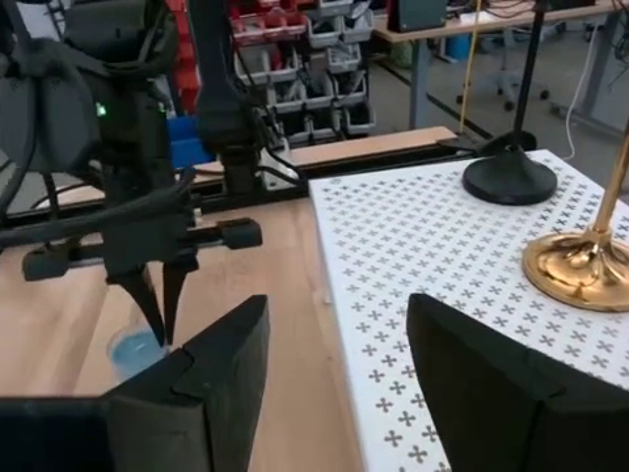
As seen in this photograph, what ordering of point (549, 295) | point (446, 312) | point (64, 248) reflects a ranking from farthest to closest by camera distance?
point (64, 248) → point (549, 295) → point (446, 312)

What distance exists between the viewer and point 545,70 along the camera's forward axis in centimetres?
362.5

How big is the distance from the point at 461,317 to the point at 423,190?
0.906 ft

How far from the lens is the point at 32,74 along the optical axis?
0.235m

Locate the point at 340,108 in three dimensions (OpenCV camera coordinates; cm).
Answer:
(13.3, -67.5, 224.9)

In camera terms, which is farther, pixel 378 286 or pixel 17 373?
pixel 17 373

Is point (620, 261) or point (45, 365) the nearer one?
point (620, 261)

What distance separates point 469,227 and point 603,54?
9.971ft

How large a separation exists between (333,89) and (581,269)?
209.3cm

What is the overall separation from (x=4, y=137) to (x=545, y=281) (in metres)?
0.327

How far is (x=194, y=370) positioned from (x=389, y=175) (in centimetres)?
33.7

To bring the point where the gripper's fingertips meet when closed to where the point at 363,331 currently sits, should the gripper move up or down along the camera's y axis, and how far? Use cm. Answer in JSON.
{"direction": "down", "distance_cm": 3.4}

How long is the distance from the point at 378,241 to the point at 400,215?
38mm

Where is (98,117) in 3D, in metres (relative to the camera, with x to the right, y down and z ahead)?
(-0.135, -0.074, 0.259)

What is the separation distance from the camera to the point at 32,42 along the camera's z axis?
239mm

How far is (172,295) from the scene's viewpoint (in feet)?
1.127

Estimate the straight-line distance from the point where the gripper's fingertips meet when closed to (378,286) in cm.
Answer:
15.8

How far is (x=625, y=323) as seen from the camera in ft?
0.731

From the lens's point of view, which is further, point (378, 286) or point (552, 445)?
point (378, 286)

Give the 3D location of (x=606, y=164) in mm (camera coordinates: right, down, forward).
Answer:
(1619, -398, 2410)

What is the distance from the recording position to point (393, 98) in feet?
11.151

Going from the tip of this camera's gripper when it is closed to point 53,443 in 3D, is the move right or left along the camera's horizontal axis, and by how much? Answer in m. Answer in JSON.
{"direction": "left", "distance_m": 0.028}

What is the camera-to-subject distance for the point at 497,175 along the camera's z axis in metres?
0.333

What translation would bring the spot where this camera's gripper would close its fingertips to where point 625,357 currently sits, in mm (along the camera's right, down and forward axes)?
(143, 39, 98)

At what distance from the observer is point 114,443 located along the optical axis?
0.035 meters

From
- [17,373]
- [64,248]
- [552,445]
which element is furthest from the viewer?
[17,373]

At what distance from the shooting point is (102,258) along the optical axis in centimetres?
30.2
